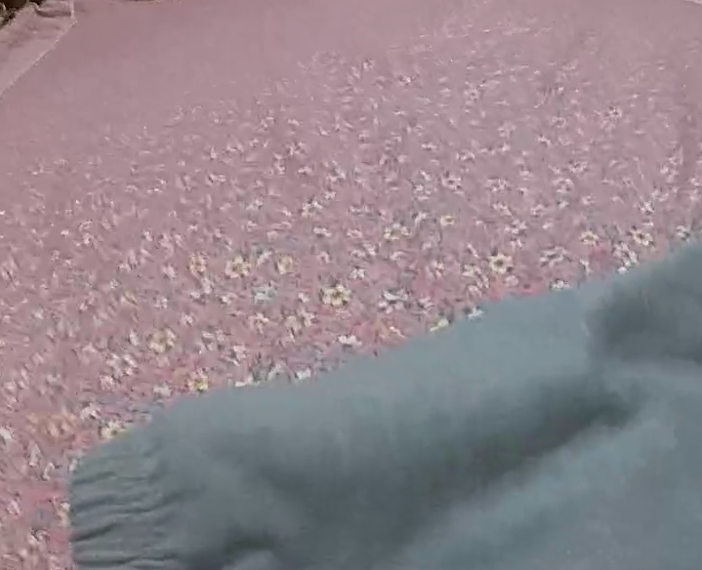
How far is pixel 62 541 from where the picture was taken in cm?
17.0

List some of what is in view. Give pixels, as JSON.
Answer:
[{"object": "grey pants", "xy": [576, 513]}, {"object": "bed", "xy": [302, 163]}]

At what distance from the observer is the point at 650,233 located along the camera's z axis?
0.832 feet

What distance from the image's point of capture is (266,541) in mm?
144

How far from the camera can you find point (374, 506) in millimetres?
147

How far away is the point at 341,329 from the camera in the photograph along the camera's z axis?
226mm

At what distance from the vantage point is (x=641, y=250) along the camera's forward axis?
0.244 meters
